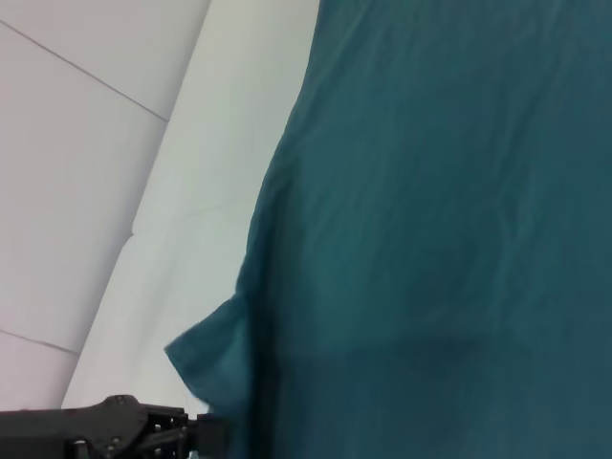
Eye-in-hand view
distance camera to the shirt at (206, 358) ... 49 cm
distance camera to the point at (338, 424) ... 38 cm
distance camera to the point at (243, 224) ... 60 cm
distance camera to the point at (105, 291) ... 82 cm
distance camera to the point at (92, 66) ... 86 cm
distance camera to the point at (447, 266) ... 37 cm
